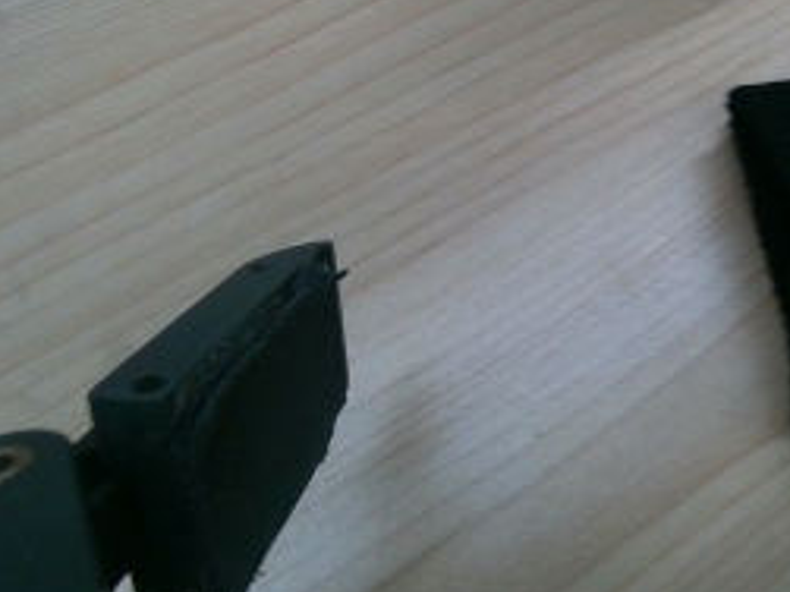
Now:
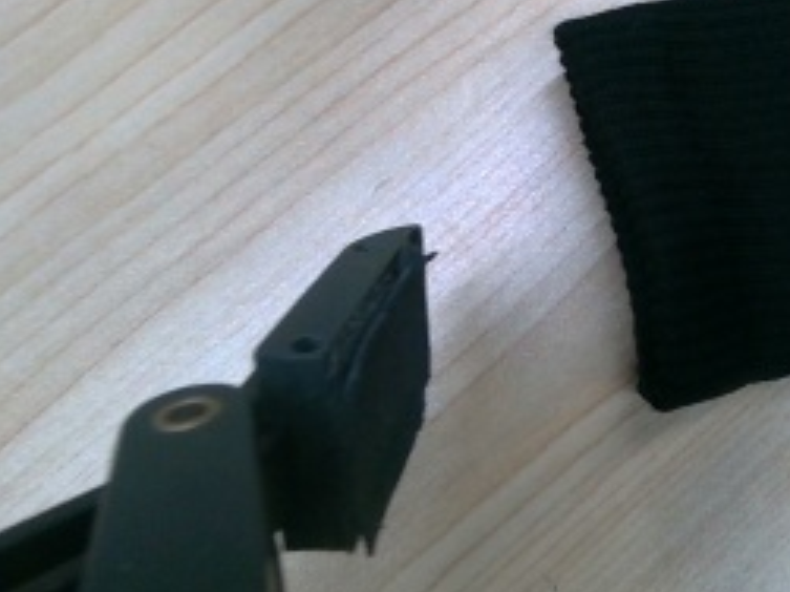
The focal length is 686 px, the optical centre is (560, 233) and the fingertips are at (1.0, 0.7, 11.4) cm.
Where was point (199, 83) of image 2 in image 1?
[395, 117]
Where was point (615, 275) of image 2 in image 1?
[771, 322]
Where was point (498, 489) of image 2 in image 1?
[645, 529]
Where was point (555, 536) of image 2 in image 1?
[703, 590]
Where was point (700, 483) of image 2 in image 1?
out of view
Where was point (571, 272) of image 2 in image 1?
[726, 317]
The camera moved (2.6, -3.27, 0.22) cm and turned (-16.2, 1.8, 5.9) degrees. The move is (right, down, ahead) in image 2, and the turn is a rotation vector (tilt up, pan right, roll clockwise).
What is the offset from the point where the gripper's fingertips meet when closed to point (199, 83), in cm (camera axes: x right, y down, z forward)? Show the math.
Same point in image 1: (395, 117)
Lens distortion: small
Corrected for the turn = (395, 117) rotated by (16.2, -1.8, -5.9) degrees = (333, -79)
Parallax in y = -79 - 83 = -162 px
Pixels from centre = -79 - 233 = -312 px
Depth = (focal length * move down - pixels from centre * move ahead) / parallax = (686 * (-3.27) - (-312) * 0.22) / (-162) = (-2243.22 - (-68.64)) / (-162) = -2174.58 / (-162) = 13.4 cm
Right of the camera = (x - centre x) * depth / focal length = (199 - 560) * 13.4 / 686 = -7.1 cm
Down from the camera = (y - centre y) * depth / focal length = (83 - 233) * 13.4 / 686 = -2.9 cm
Offset = (right, down, depth) - fingertips = (-7.1, -2.9, 13.4) - (1.0, 0.7, 11.4) = (-8.1, -3.6, 2.0) cm
Would the fingertips close on that exact spot? no
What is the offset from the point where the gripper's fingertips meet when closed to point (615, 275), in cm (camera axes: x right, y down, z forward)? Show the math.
Same point in image 1: (771, 322)
Lens distortion: small
Corrected for the turn = (771, 322) rotated by (16.2, -1.8, -5.9) degrees = (747, 106)
Parallax in y = 106 - 275 = -169 px
Pixels from centre = 106 - 233 = -127 px
Depth = (focal length * move down - pixels from centre * move ahead) / parallax = (686 * (-3.27) - (-127) * 0.22) / (-169) = (-2243.22 - (-27.94)) / (-169) = -2215.28 / (-169) = 13.1 cm
Right of the camera = (x - centre x) * depth / focal length = (615 - 560) * 13.1 / 686 = 1.1 cm
Down from the camera = (y - centre y) * depth / focal length = (275 - 233) * 13.1 / 686 = 0.8 cm
Offset = (right, down, depth) - fingertips = (1.1, 0.8, 13.1) - (1.0, 0.7, 11.4) = (0.1, 0.1, 1.7) cm
Would the fingertips close on that exact spot? no
